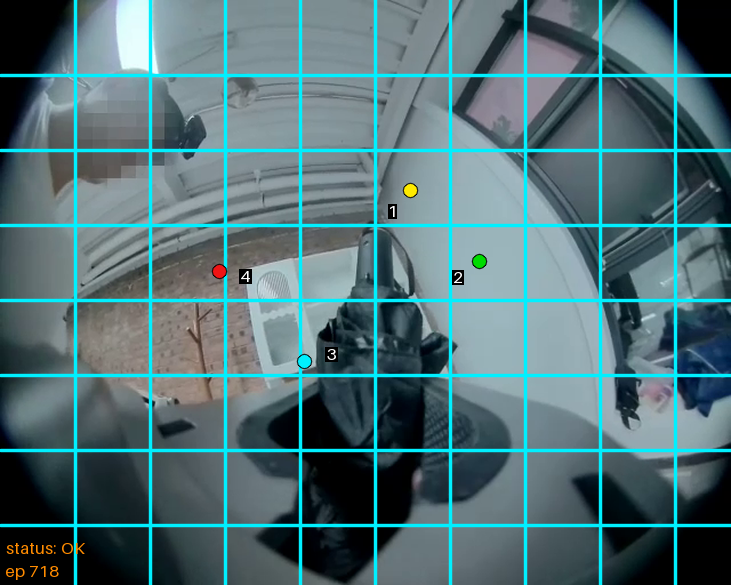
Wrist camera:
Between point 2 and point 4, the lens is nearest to point 2.
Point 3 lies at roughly 32.1in from the camera.
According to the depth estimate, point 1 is 52.2in from the camera.
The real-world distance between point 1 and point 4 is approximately 68.2in.
